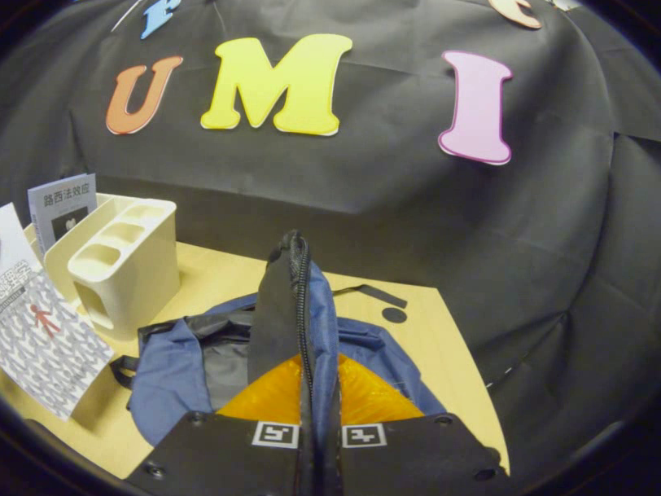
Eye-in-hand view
the surface at column 99, row 277/the surface at column 349, row 274 closer to camera: surface at column 99, row 277
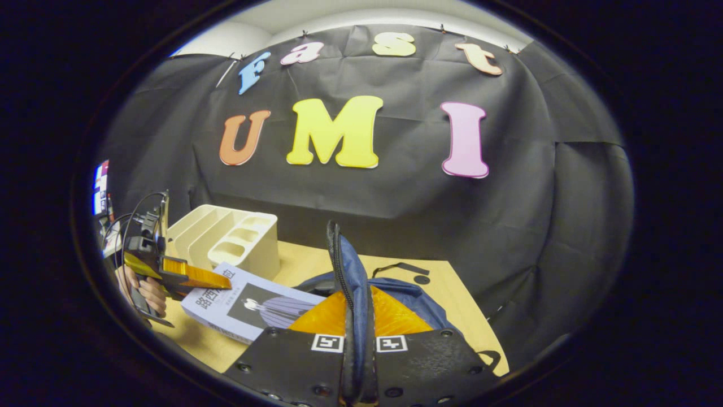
the surface at column 488, row 159/the surface at column 337, row 333 closer to camera: surface at column 337, row 333
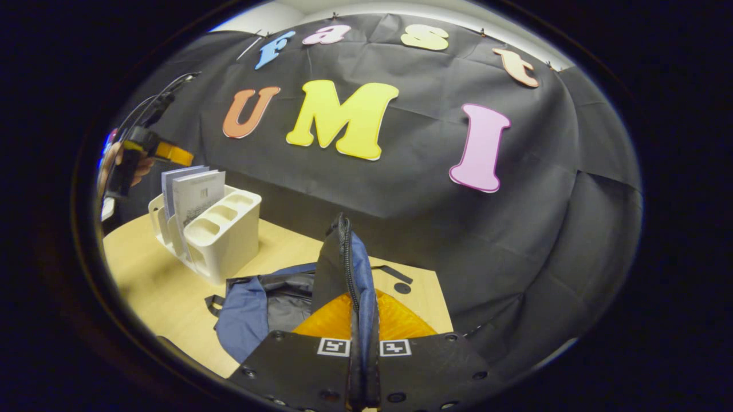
the surface at column 396, row 307/the surface at column 512, row 199 closer to camera: surface at column 396, row 307
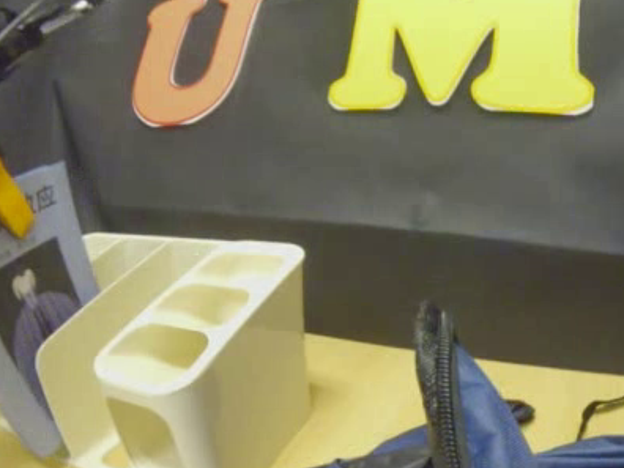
the surface at column 546, row 147/the surface at column 222, row 118 closer to camera: surface at column 546, row 147
